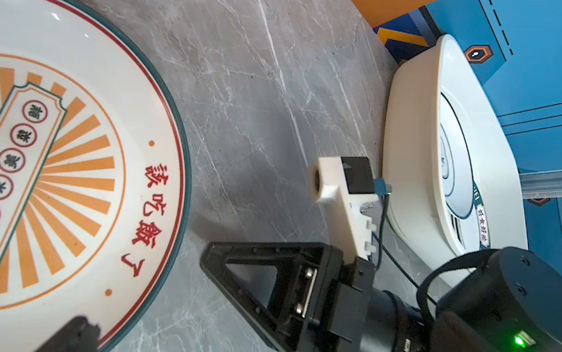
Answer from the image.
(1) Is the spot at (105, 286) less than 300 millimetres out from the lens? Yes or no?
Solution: Yes.
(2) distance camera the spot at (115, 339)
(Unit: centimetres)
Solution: 20.5 centimetres.
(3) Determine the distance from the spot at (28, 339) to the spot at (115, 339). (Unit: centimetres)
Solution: 4.3 centimetres.
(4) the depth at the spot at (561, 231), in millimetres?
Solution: 833 millimetres.
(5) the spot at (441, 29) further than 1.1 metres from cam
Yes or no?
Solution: No.
